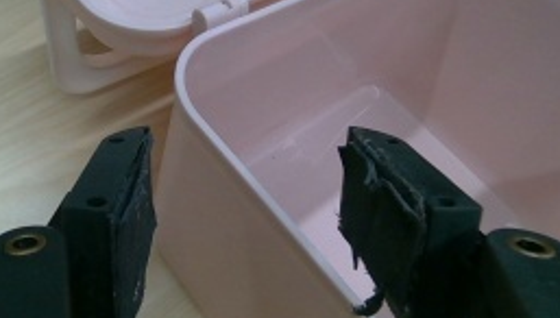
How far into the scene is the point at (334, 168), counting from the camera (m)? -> 0.304 m.
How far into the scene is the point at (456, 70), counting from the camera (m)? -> 0.312 m.
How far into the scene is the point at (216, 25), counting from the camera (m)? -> 0.162 m.
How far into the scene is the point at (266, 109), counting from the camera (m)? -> 0.256 m.
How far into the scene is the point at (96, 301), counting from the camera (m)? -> 0.075 m.
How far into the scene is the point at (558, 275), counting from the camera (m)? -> 0.070 m.
